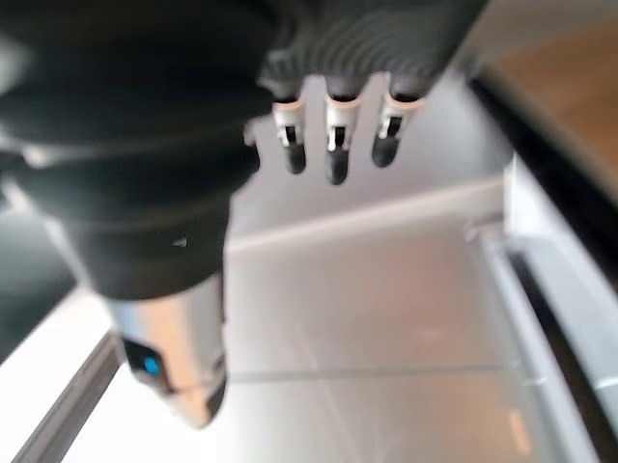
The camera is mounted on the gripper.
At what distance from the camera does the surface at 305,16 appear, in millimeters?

The depth is 61 millimeters.

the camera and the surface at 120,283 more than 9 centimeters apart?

No

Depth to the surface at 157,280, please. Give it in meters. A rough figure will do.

Roughly 0.07 meters from the viewpoint.

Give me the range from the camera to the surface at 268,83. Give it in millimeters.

I'd estimate 72 millimeters.

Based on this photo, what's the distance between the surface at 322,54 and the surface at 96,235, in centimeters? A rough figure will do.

approx 6 centimeters

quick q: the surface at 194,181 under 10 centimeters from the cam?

Yes

